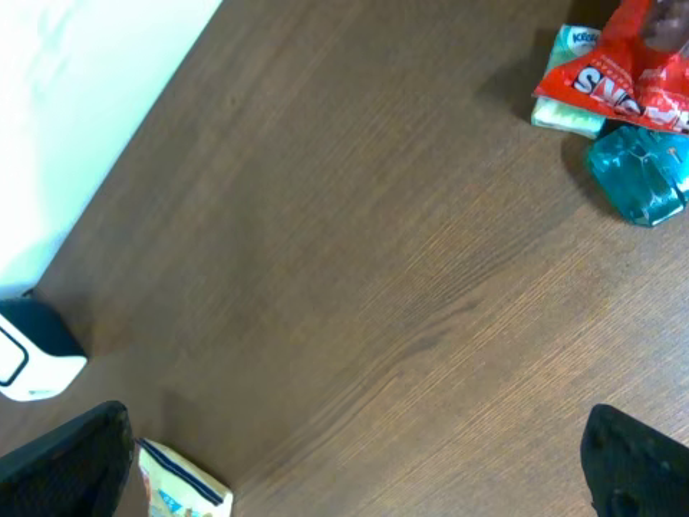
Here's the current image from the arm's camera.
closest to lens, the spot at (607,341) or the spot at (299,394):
the spot at (607,341)
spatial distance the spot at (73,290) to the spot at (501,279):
0.54 m
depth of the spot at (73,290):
0.62 m
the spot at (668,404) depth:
0.36 m
